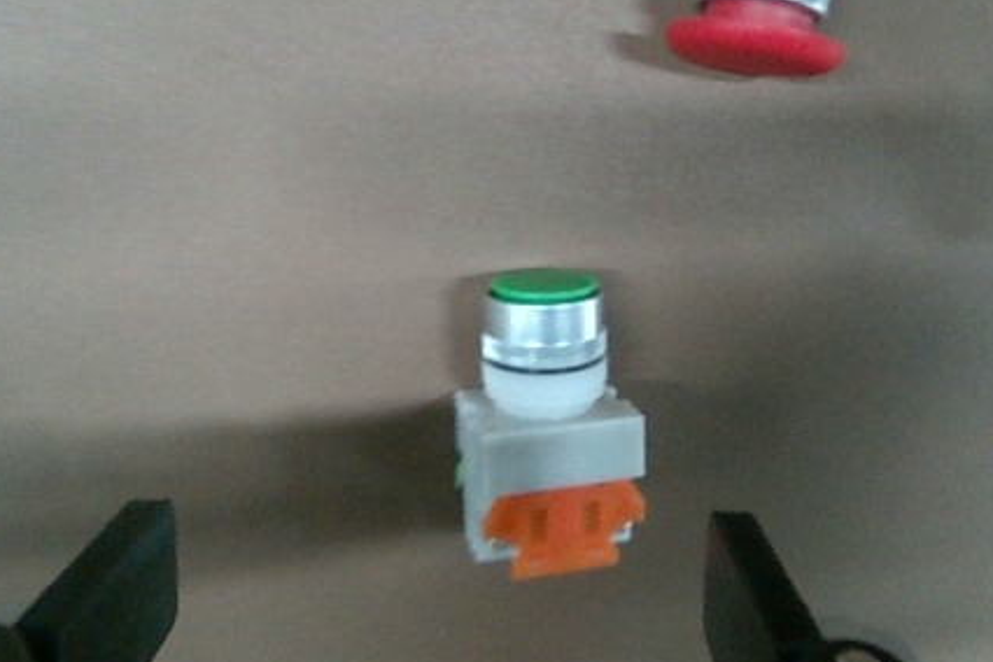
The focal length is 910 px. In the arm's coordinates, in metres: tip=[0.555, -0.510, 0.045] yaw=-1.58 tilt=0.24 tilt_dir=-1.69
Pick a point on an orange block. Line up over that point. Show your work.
Orange block: pixel (562, 530)
Where the gripper would land: (403, 462)
Error right in the image: about 0.030 m
Error up in the image: about -0.008 m
Image right, in the arm's axes = (cos(yaw), sin(yaw)) = (cos(-1.58), sin(-1.58)) = (-0.009, -1.000)
Image up, in the arm's axes = (-sin(yaw), cos(yaw)) = (1.000, -0.009)
Move = error right * image right + error up * image up = 0.030 * (-0.009, -1.000) + (-0.008) * (1.000, -0.009) = (-0.008, -0.030) m
Goal = tip + move = (0.555, -0.510) + (-0.008, -0.030) = (0.547, -0.540) m
Distance to move = sqrt((-0.008)^2 + (-0.030)^2) = 0.031 m
Lined up to begin with (within 0.02 m)? 0.031 >= 0.02, so no
